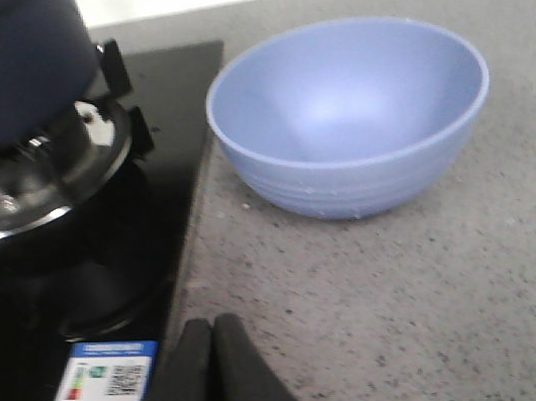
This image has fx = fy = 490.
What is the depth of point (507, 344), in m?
0.225
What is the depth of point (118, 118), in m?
0.414
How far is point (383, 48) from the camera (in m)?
0.327
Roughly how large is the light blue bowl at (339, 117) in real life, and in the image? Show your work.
Real size ≈ 13.8 cm
Edges: (228, 157), (488, 70)
Size in the image = √((488 − 228)² + (157 − 70)²) = 274 px
